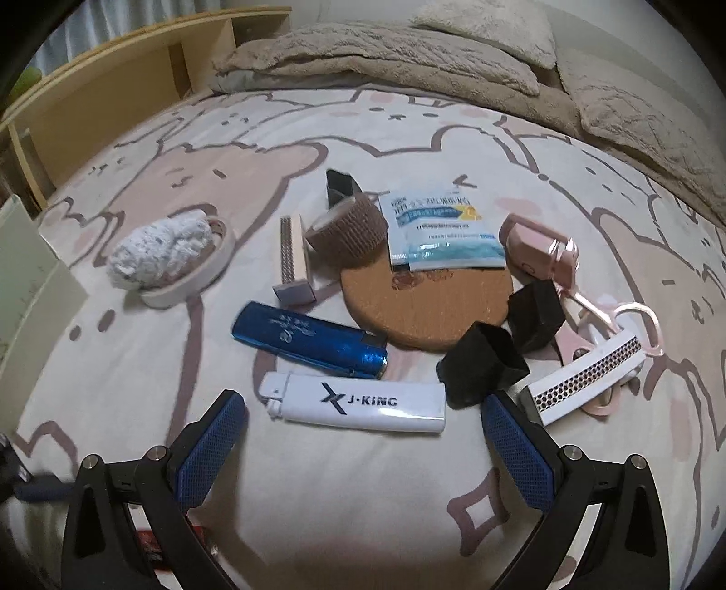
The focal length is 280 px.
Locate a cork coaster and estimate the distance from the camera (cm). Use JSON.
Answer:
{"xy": [421, 308], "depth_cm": 13.3}

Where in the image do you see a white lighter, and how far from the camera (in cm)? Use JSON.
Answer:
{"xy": [390, 409], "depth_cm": 10.3}

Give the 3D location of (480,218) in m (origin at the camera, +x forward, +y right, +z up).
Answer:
(0.164, 0.074, 0.061)

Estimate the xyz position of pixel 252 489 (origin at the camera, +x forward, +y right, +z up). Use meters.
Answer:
(0.091, -0.047, -0.072)

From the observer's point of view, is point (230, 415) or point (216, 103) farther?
point (216, 103)

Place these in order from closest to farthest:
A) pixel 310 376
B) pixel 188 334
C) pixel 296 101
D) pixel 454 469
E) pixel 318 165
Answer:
pixel 454 469, pixel 310 376, pixel 188 334, pixel 318 165, pixel 296 101

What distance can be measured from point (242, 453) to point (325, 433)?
3.8 centimetres

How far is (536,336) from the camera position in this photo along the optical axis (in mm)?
113

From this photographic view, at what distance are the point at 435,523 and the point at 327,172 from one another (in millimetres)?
222

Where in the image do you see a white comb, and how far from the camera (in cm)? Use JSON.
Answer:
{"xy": [590, 372], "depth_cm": 8.8}

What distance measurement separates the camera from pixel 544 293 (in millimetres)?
112

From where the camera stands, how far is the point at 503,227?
14.9 cm

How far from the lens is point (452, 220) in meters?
0.16

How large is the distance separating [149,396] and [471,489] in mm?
163

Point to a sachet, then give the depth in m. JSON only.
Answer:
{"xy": [441, 231], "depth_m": 0.152}

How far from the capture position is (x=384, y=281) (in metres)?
0.14

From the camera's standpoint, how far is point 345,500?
0.09 metres

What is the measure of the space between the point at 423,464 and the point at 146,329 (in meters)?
0.18

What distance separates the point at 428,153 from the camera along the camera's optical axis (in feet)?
0.83

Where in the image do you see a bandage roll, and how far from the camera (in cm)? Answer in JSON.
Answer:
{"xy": [346, 231], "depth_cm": 13.9}

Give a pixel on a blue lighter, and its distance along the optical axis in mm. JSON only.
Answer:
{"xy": [307, 337], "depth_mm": 126}

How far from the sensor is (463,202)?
0.18 meters

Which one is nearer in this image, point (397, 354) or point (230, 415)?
point (230, 415)
